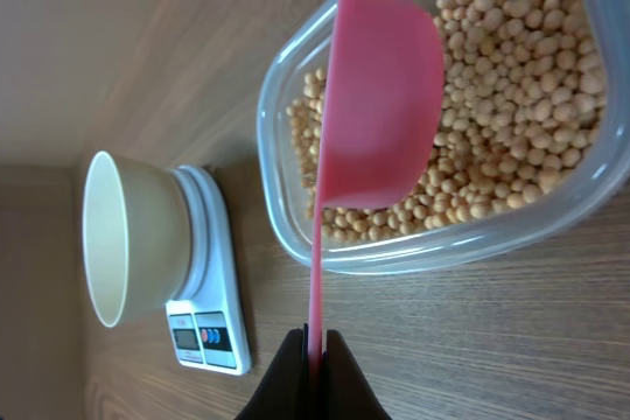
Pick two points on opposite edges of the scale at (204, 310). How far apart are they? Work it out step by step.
Real span ≈ 20.9 cm
Edges: (181, 167), (213, 370)
Apparent span = √((213 - 181)² + (370 - 167)²) = 206 px
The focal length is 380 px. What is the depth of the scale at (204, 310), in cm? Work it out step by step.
Depth = focal length · real span / apparent span = 380 · 20.9 / 206 = 38.6 cm
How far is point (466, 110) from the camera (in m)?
0.163
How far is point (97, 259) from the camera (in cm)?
42.1
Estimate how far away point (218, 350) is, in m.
0.368
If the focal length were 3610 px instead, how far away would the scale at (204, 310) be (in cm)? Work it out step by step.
Depth = focal length · real span / apparent span = 3610 · 20.9 / 206 = 366.3 cm
